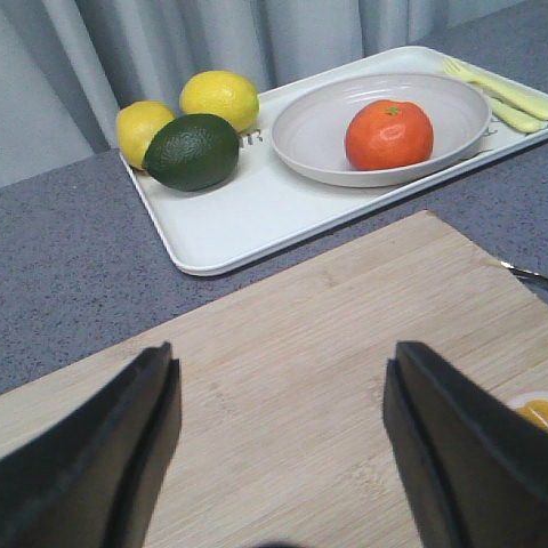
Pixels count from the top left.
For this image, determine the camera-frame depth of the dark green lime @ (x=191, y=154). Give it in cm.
47.0 cm
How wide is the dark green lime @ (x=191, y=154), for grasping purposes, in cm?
7.6 cm
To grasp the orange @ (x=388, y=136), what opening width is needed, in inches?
2.7 in
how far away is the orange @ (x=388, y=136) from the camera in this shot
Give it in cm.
43.2 cm
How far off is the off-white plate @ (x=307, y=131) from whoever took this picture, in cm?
56.8 cm
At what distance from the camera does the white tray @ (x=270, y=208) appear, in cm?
47.0 cm
